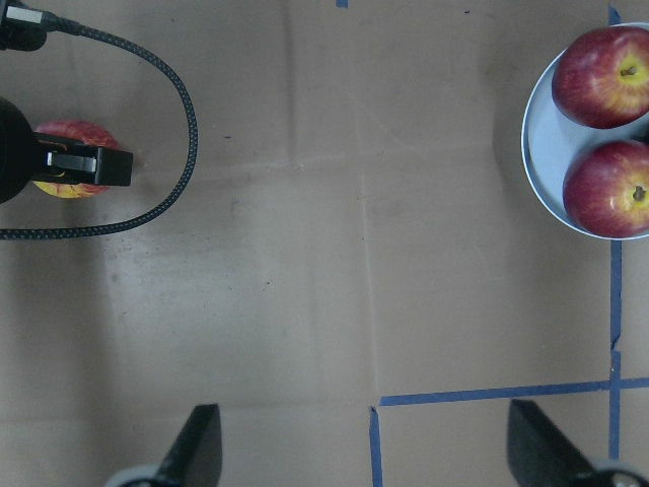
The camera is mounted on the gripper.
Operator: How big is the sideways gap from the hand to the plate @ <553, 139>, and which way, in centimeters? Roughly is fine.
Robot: Right 19 cm.
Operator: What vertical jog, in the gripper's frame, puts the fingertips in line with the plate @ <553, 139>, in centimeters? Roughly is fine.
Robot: Up 12 cm.
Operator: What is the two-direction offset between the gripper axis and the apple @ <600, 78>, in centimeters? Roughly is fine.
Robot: Right 19 cm, up 16 cm.
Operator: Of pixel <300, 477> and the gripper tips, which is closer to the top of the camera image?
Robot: The gripper tips.
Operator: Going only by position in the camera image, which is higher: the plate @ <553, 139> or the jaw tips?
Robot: The plate @ <553, 139>.
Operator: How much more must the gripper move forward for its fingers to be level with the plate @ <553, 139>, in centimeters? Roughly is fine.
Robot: ~27 cm.
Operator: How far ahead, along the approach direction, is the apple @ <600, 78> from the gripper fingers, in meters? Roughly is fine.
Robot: ~0.21 m.
